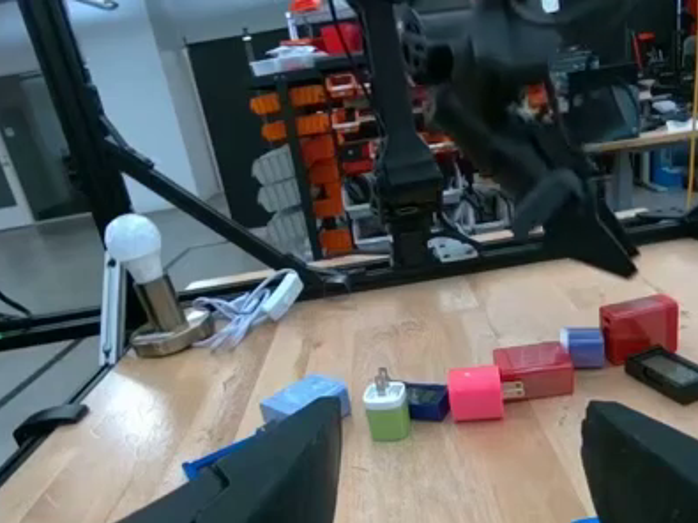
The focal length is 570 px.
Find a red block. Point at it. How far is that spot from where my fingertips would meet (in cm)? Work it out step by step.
Where the fingertips would meet: pixel (459, 418), depth ≈ 10.9 cm
Red block: pixel (638, 320), depth ≈ 45.4 cm
Ahead = object depth − fingertip depth = 45.4 − 10.9 = 34.5 cm
Right of the fingertips ≈ 17.7 cm
Down from the fingertips ≈ -1.9 cm
Straight-line distance = √(ahead² + right² + down²) = √(34.5² + 17.7² + (-1.9)²) = 38.8 cm
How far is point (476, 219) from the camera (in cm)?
247.0
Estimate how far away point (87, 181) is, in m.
0.67
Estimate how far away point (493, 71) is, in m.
0.39
